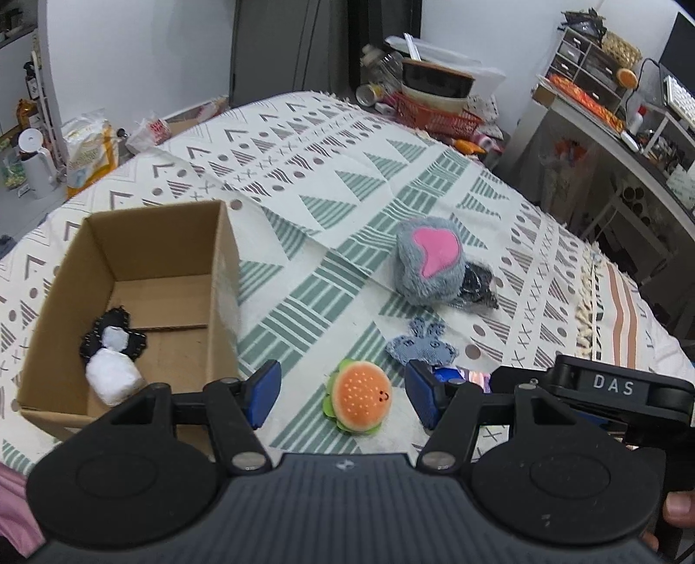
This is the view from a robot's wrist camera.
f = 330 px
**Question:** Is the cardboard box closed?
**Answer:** No, it's open.

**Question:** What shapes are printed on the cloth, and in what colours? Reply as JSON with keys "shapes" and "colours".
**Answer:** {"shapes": ["triangles", "stripes", "dots"], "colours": ["green", "grey", "white"]}

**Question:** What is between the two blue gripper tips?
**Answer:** It is a toy burger with a little face on its bun.

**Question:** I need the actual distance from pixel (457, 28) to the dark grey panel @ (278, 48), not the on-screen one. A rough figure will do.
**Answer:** 31 in

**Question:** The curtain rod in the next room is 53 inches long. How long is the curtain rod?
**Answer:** The curtain rod is 53 inches long.

